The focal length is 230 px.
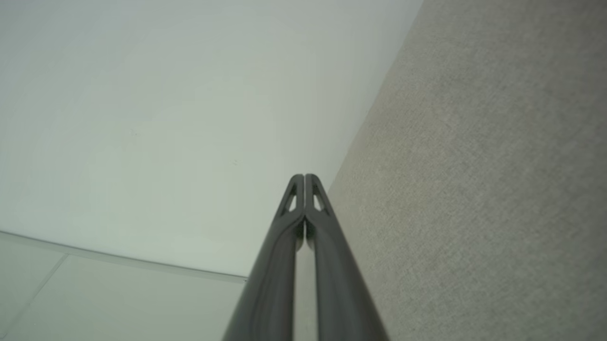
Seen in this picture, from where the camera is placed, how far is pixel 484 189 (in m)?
0.160

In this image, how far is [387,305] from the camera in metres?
0.221

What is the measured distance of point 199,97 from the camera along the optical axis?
56.5 centimetres

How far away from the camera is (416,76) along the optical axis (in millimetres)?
275

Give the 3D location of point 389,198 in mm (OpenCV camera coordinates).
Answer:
(99, 37, 262)

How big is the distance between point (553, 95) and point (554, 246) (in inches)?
3.48

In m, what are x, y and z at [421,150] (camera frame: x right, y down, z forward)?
(0.119, -0.015, 0.230)

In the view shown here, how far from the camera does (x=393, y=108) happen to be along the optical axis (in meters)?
0.308

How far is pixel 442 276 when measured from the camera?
174mm

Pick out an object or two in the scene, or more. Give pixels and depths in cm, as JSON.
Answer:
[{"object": "table", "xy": [474, 166], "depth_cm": 17.0}]

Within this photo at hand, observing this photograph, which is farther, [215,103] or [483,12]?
[215,103]

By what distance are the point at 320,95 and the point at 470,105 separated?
0.440 meters

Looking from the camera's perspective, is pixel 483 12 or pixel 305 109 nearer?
pixel 483 12

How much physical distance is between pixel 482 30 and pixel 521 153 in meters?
0.122

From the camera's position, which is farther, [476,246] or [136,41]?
[136,41]

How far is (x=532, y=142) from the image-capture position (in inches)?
5.40

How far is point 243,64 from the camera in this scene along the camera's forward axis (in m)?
0.546
